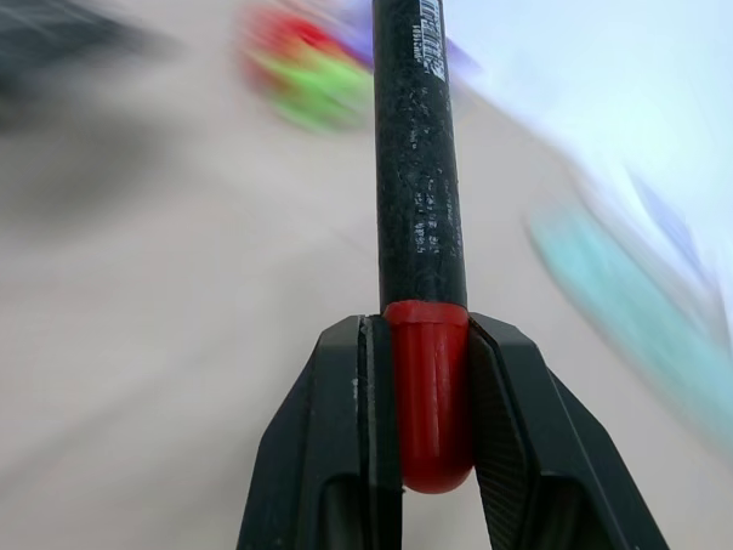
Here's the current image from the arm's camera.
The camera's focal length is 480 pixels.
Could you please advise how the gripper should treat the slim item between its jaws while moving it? Keep a steady, moderate grip and move smoothly so it doesn't slip or swing.
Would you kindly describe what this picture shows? A dark gripper holds a slim black stick-like object with a rounded red end above a pale surface, with blurred colourful items in the background.
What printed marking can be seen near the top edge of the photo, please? A white barcode
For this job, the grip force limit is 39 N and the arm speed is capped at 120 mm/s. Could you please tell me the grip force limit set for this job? 39 N
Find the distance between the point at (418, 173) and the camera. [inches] I'd say 4.0 inches.
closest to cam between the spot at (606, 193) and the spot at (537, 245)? I'd say the spot at (537, 245).
